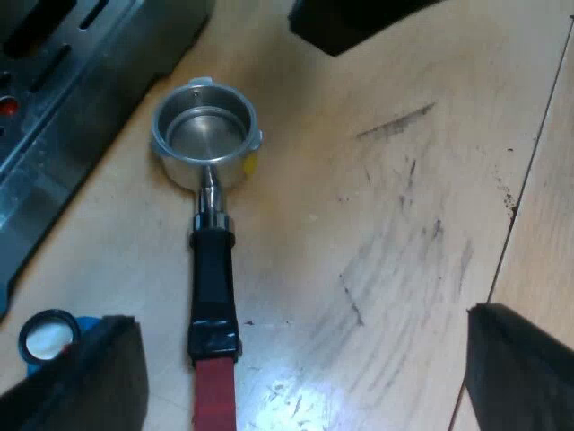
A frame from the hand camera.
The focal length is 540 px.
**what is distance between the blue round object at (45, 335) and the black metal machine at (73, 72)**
14.5 cm

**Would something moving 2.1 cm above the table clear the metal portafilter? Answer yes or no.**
no

